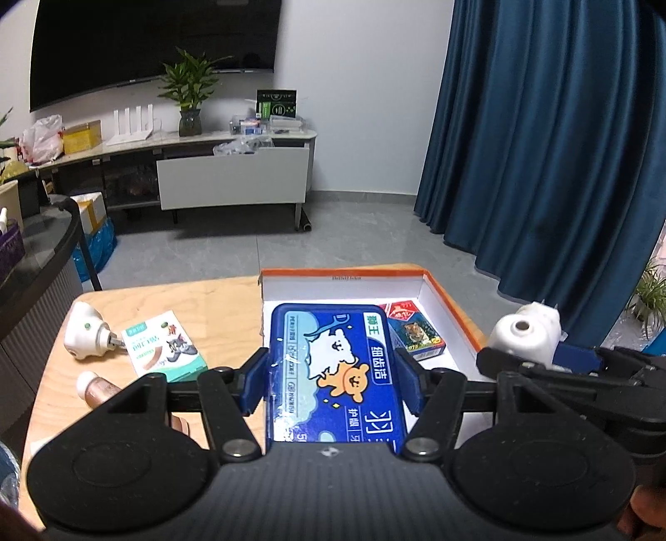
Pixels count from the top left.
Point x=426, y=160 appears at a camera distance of 161.8 cm.
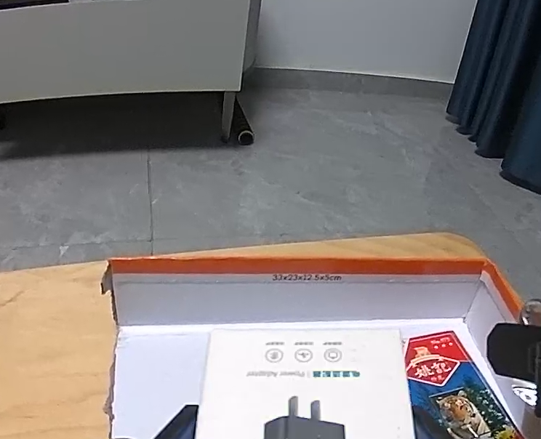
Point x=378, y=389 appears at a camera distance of 13.6 cm.
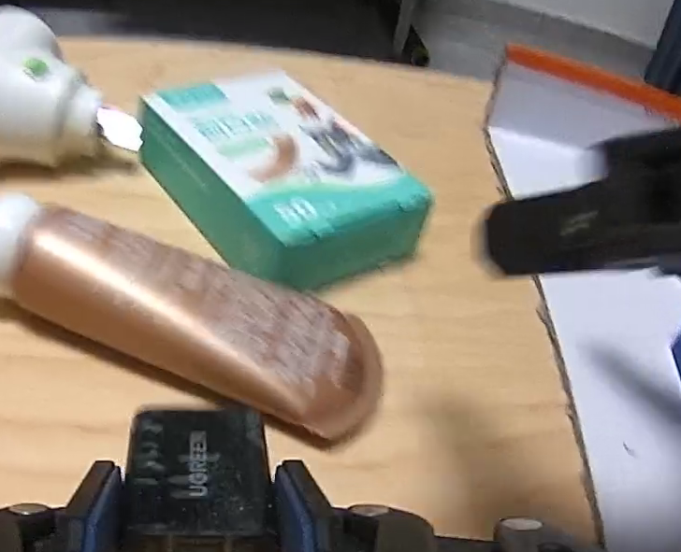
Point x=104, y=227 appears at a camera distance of 20.0 cm.
